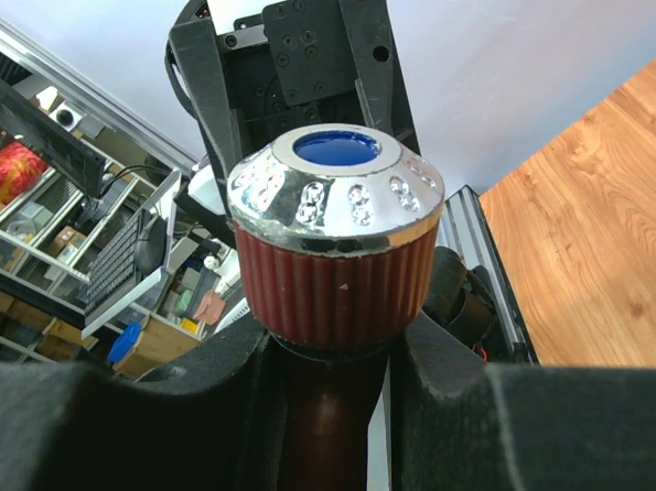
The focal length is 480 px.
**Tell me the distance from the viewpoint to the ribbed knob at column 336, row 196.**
Around 2.8 inches.

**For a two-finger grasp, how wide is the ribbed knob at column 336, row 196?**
Around 1.3 inches.

